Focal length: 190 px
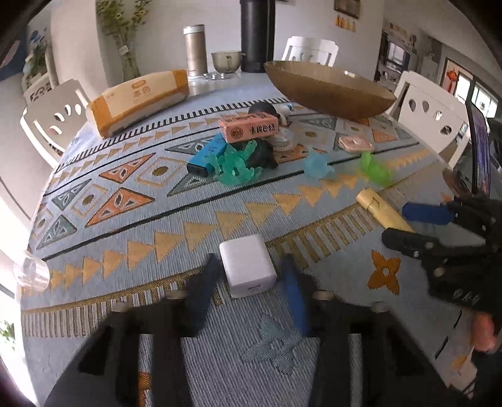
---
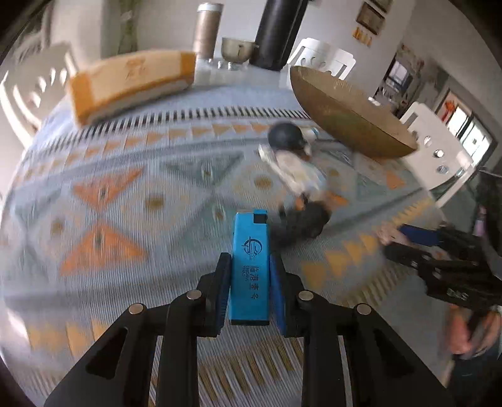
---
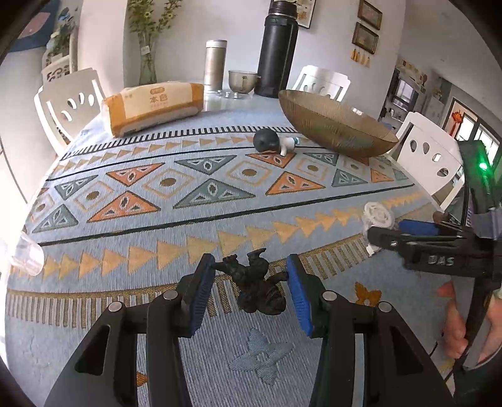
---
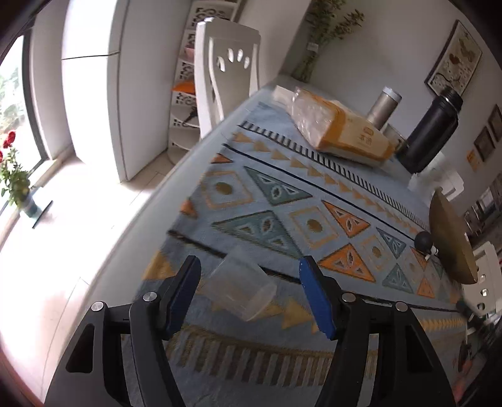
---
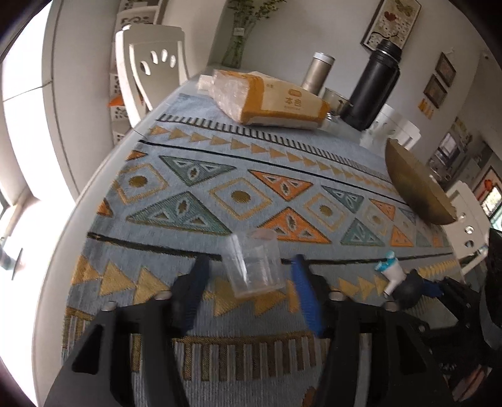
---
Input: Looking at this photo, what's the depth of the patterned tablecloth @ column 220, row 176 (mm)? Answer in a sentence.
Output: From the viewpoint of this photo, the patterned tablecloth @ column 220, row 176 is 192 mm away.
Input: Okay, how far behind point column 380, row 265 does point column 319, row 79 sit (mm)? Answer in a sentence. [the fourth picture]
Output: The depth of point column 319, row 79 minus the depth of point column 380, row 265 comes out to 551 mm.
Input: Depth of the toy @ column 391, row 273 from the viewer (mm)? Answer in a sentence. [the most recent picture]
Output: In camera coordinates, the toy @ column 391, row 273 has a depth of 156 mm.
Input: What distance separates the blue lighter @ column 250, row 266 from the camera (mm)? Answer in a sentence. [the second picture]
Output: Judging by eye, the blue lighter @ column 250, row 266 is 108 mm from the camera.
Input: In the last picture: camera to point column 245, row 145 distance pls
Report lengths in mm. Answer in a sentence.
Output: Judging by eye, point column 245, row 145 is 246 mm from the camera.
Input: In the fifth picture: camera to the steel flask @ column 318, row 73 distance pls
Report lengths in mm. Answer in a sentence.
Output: The steel flask @ column 318, row 73 appears at a camera distance of 473 mm.
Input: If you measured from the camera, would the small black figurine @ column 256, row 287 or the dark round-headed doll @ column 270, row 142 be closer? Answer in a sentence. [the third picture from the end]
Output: Of the small black figurine @ column 256, row 287 and the dark round-headed doll @ column 270, row 142, the shallower in depth is the small black figurine.
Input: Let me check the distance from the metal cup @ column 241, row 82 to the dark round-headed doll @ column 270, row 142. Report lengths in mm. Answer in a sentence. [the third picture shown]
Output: The direct distance between the metal cup @ column 241, row 82 and the dark round-headed doll @ column 270, row 142 works out to 447 mm.
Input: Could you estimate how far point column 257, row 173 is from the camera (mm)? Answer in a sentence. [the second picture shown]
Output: Measured from the camera, point column 257, row 173 is 185 mm away.
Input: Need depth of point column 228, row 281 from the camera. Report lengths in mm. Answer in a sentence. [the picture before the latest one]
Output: In camera coordinates, point column 228, row 281 has a depth of 129 mm.
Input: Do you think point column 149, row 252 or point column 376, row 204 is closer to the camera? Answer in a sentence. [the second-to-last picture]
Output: Measured from the camera, the closer of point column 149, row 252 and point column 376, row 204 is point column 149, row 252.
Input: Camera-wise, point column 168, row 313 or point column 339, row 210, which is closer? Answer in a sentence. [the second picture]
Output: Checking point column 168, row 313 against point column 339, row 210, the one with less depth is point column 168, row 313.
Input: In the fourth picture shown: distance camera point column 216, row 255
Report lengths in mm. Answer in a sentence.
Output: Relative to the camera, point column 216, row 255 sits at a depth of 139 mm.
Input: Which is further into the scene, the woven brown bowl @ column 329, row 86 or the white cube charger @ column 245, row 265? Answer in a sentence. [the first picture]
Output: Checking the woven brown bowl @ column 329, row 86 against the white cube charger @ column 245, row 265, the farther from the camera turns out to be the woven brown bowl.
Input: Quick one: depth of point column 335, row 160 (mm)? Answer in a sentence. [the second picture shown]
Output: The estimated depth of point column 335, row 160 from the camera is 237 mm.
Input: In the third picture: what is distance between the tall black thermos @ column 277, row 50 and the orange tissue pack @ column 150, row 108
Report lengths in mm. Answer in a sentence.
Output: From the tall black thermos @ column 277, row 50 to the orange tissue pack @ column 150, row 108 it is 470 mm.
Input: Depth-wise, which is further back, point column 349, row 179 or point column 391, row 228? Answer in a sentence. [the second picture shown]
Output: Between point column 349, row 179 and point column 391, row 228, the greater distance from the camera belongs to point column 349, row 179.
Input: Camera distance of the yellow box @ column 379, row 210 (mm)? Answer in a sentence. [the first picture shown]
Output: From the lens, the yellow box @ column 379, row 210 is about 146 mm away.
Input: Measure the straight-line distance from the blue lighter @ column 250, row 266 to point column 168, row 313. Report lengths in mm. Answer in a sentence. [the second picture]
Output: The segment joining the blue lighter @ column 250, row 266 and point column 168, row 313 has a length of 57 mm.
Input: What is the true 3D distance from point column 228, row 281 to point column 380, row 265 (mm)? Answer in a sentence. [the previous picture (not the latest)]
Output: Going straight from point column 228, row 281 to point column 380, row 265 covers 185 mm.
